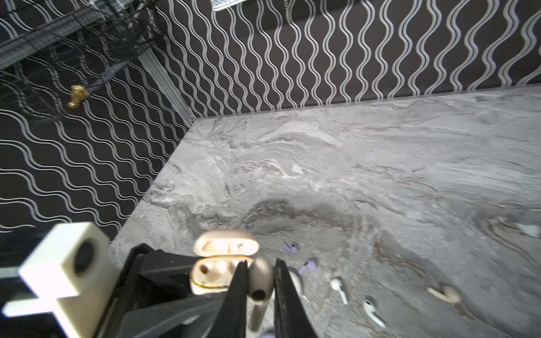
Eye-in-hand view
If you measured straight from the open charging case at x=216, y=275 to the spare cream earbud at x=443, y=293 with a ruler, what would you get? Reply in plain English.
I'd say 312 mm.
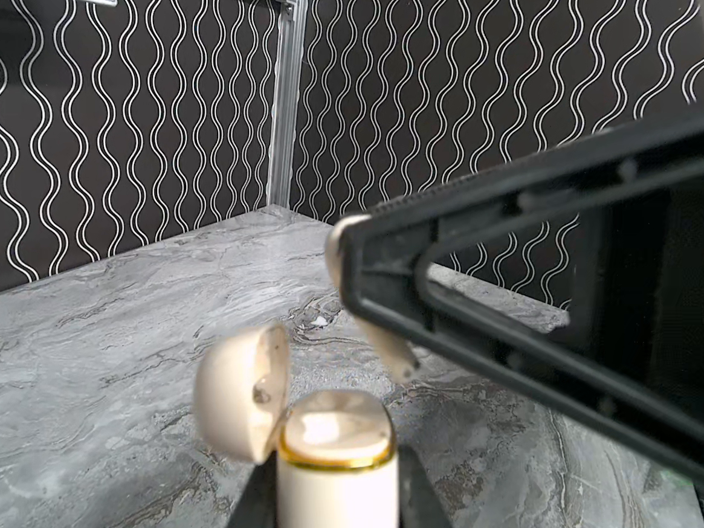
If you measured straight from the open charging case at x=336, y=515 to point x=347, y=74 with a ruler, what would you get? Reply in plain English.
I'd say 810 mm.
